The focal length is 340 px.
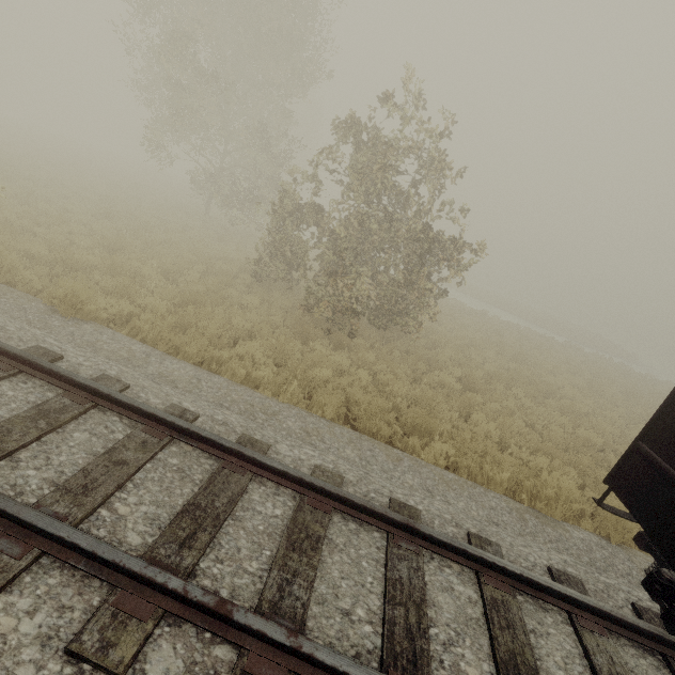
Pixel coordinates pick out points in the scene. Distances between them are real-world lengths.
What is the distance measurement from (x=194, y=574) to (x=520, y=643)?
3.03 metres

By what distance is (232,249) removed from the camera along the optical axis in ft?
56.9

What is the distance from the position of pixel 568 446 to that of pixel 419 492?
6.41m

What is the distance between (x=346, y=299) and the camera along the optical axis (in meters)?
10.6

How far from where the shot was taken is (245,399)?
5547 millimetres

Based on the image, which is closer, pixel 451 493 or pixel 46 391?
pixel 46 391

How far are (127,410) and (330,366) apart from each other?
4529 millimetres

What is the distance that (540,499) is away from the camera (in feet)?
18.7

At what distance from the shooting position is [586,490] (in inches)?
287

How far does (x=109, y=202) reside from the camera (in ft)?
54.5

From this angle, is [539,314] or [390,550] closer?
[390,550]

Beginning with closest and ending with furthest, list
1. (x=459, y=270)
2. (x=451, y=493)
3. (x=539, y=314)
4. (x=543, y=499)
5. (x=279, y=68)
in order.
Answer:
1. (x=451, y=493)
2. (x=543, y=499)
3. (x=459, y=270)
4. (x=279, y=68)
5. (x=539, y=314)

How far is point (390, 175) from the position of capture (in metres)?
9.72

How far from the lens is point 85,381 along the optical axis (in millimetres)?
4128

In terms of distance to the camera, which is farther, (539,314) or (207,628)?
(539,314)

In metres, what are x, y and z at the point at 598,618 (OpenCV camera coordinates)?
(2.82, 3.04, 3.70)

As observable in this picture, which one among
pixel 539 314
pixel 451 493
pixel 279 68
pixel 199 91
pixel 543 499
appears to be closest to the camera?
pixel 451 493

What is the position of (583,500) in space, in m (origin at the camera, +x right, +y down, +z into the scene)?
(4.80, 3.17, 6.66)

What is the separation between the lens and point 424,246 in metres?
9.96

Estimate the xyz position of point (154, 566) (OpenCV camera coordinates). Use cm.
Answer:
(-137, 172, 258)

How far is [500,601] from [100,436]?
4573 millimetres

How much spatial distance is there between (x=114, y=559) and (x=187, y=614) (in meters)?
0.67
